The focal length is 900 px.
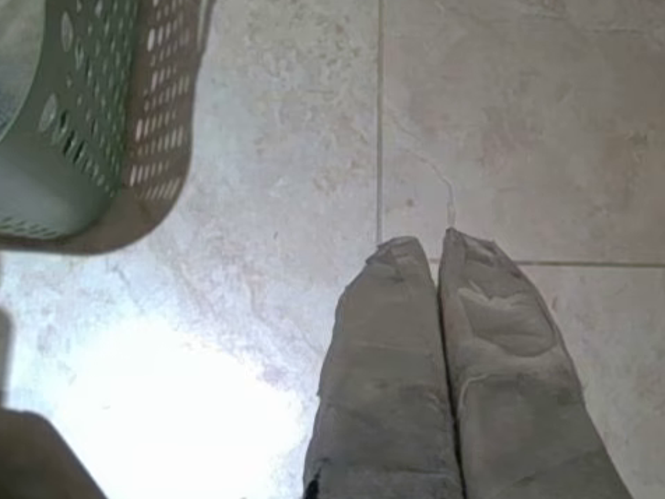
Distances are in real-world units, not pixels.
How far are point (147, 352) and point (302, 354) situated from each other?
111 millimetres

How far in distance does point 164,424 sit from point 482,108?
1.087 ft

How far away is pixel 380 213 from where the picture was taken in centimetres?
67.3

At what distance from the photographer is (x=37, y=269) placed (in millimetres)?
654

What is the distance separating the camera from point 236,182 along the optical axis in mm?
670

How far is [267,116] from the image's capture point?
679 millimetres

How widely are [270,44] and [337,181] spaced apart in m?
0.12

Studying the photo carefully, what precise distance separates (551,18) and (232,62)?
0.25 m

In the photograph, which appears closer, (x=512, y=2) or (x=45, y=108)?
(x=45, y=108)

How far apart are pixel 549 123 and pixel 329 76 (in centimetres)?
17.1

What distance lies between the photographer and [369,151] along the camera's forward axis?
0.68 m

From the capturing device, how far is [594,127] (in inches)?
27.15

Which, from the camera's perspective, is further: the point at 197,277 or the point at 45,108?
the point at 197,277

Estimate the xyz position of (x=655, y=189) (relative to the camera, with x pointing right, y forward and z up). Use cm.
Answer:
(24.5, 68.5, 4.6)

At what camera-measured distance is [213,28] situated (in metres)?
0.69

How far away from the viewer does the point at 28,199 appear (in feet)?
1.53

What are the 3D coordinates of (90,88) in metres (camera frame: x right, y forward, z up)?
(-0.129, 0.487, 0.085)

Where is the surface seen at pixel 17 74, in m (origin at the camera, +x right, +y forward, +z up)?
(-0.182, 0.530, 0.101)

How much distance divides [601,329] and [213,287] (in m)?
0.29

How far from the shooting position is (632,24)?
0.70 m
